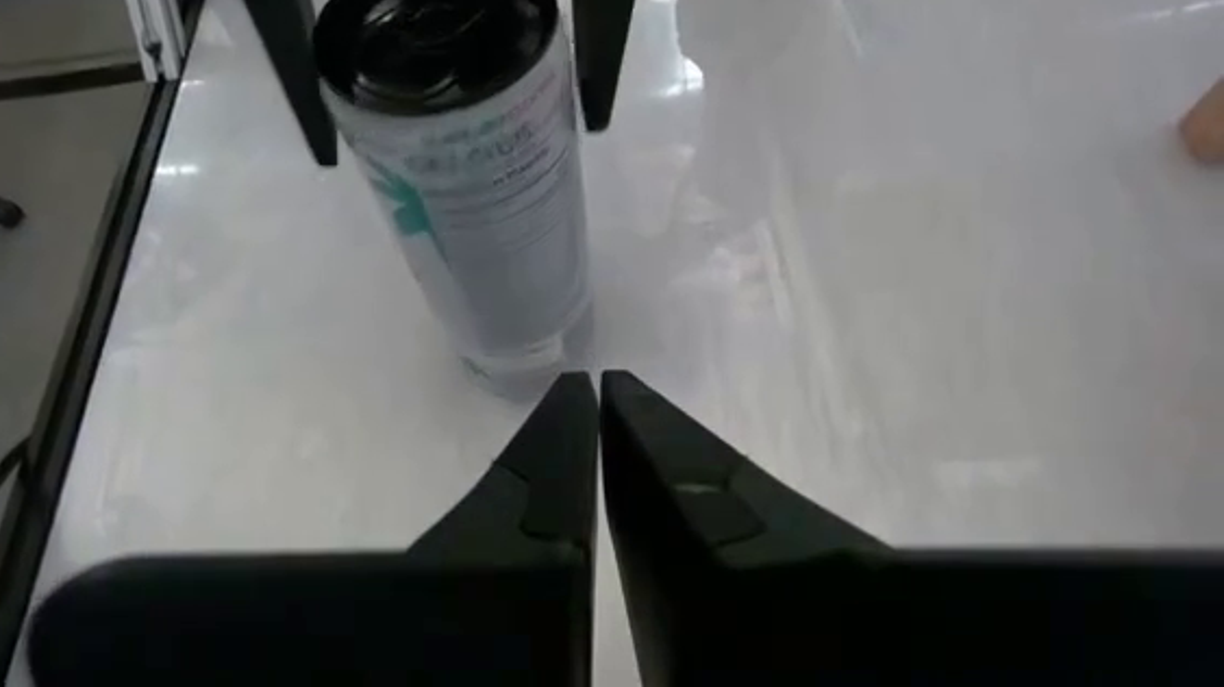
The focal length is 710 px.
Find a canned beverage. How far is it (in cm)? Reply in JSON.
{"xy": [444, 59], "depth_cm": 15.3}
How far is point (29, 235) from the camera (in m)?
1.562
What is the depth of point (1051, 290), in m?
0.274
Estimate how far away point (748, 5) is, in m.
0.374
